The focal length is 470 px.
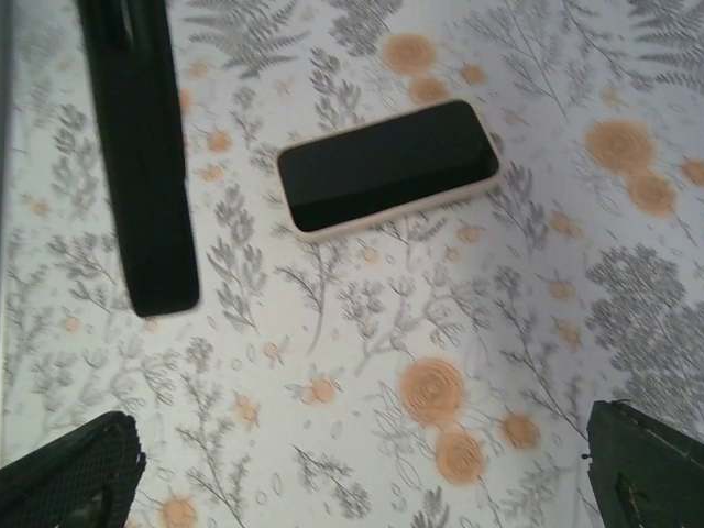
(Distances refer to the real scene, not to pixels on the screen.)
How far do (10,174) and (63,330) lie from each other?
13.9 centimetres

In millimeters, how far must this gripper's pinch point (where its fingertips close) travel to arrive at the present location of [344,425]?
195

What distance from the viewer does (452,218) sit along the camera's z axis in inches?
12.70

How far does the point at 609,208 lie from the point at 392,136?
15.7 cm

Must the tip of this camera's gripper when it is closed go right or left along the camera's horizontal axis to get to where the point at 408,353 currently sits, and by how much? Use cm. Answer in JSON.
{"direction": "right", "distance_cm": 3.2}

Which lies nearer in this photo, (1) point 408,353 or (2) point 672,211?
(1) point 408,353

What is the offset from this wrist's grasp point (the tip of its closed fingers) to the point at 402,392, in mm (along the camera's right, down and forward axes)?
(27, 43, 190)

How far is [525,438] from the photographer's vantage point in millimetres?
271

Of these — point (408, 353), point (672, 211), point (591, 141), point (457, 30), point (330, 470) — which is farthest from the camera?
point (457, 30)

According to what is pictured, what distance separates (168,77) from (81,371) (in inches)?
11.20

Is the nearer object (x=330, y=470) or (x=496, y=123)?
(x=330, y=470)

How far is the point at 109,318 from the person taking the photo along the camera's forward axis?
1.029ft

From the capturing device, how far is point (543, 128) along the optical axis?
1.125ft

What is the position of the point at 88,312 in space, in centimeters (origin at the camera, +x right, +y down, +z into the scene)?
(-17.6, 3.3, 31.6)

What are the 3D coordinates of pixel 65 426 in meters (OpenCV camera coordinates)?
(-0.177, 0.100, 0.291)

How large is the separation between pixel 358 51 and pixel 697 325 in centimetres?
31.0

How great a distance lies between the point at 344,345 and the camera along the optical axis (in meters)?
0.297

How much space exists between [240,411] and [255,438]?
1.9 cm

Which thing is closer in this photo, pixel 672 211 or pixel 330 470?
pixel 330 470

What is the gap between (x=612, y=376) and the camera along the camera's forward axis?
280 millimetres

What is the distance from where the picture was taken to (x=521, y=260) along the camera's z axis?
0.309 meters

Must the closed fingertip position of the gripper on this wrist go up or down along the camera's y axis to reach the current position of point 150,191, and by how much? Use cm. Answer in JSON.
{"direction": "up", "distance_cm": 4.6}

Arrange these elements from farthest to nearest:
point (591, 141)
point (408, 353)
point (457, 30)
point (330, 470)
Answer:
1. point (457, 30)
2. point (591, 141)
3. point (408, 353)
4. point (330, 470)

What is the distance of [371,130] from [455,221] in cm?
8.9

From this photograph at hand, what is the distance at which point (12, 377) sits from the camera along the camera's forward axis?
0.304m

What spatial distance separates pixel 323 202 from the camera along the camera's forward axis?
0.319m

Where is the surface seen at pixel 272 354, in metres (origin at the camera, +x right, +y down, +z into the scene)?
(-0.050, 0.057, 0.298)
